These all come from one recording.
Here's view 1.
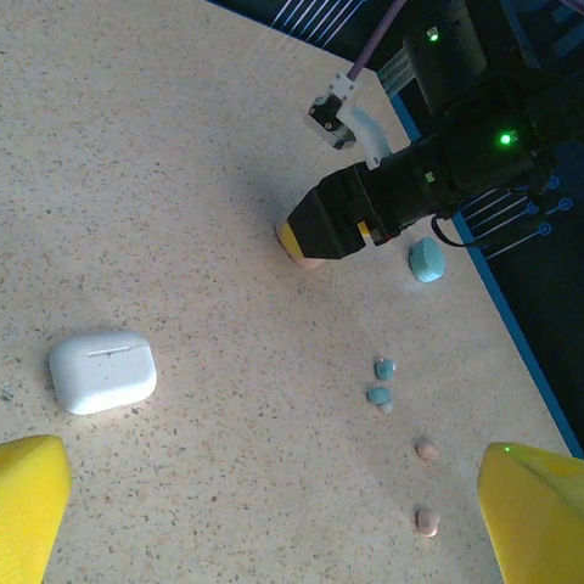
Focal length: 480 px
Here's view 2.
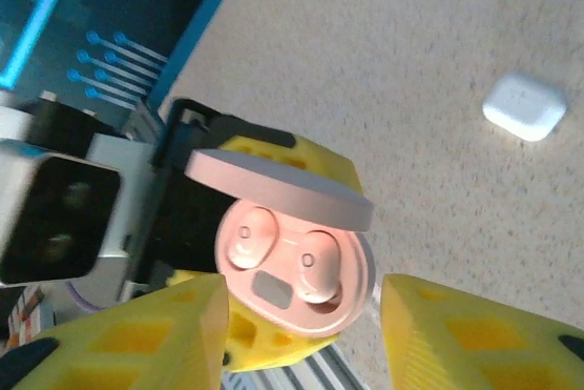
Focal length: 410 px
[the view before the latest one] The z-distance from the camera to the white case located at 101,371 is 26.6 centimeters.
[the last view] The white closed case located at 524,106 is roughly 5.6 centimeters across.
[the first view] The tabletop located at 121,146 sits 37.8 centimeters from the camera.
